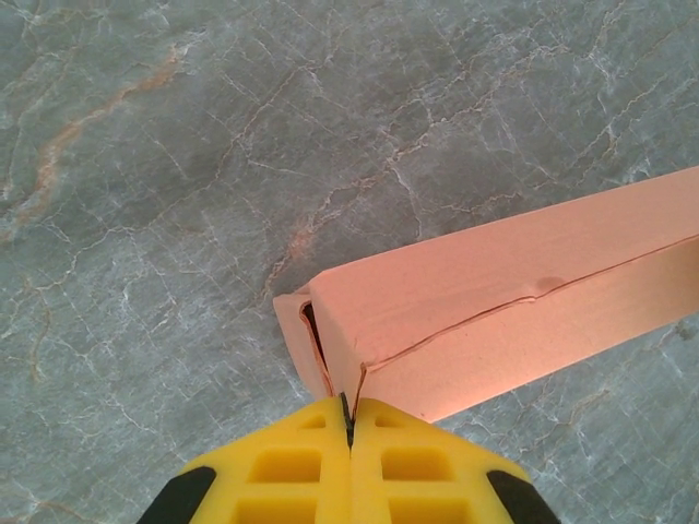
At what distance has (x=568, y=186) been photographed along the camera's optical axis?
24.4 centimetres

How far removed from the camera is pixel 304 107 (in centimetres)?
21.1

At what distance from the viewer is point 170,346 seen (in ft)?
0.627

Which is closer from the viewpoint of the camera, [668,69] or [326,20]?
[326,20]

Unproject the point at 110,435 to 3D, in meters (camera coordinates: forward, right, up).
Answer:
(0.184, -0.101, -0.074)

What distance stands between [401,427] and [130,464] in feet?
0.527

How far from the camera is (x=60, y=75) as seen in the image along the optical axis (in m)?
0.187

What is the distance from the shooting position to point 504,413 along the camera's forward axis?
0.745ft

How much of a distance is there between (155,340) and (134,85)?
115mm

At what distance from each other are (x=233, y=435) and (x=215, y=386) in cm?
2.4

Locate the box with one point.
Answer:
(492, 306)

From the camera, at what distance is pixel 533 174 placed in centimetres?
23.9

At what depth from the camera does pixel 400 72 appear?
224mm

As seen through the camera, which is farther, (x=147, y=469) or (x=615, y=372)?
(x=615, y=372)

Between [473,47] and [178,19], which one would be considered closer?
[178,19]

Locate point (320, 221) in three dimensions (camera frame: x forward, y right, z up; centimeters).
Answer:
(21.0, -1.2, 2.0)

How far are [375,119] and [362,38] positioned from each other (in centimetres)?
4.3

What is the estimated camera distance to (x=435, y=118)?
22.7 cm
